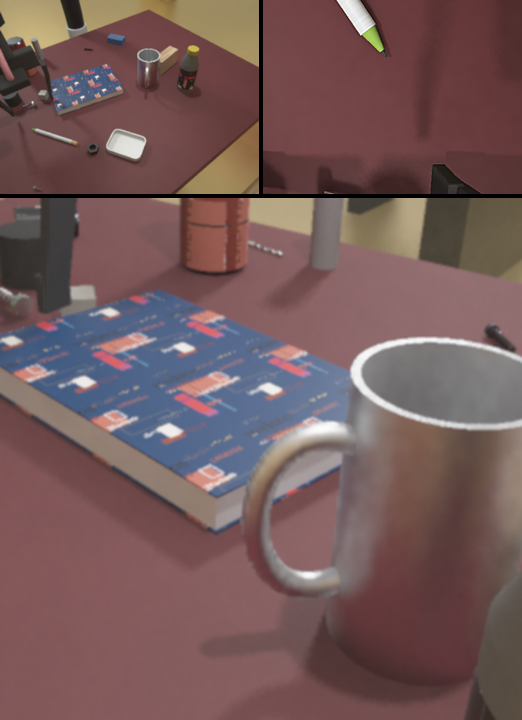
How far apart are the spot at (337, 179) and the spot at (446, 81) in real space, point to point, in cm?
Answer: My estimate is 8.7 cm.
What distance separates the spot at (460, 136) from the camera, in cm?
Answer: Looks like 17.4 cm.
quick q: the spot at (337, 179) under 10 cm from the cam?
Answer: No
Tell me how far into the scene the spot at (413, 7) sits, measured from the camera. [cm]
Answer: 15.8 cm or so.
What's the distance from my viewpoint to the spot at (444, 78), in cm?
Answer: The camera is 16.7 cm from the spot at (444, 78).
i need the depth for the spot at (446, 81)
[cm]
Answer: The depth is 16.8 cm.
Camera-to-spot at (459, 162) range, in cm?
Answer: Looks like 17.7 cm.
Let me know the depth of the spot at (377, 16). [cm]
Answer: It's roughly 15.6 cm from the lens.
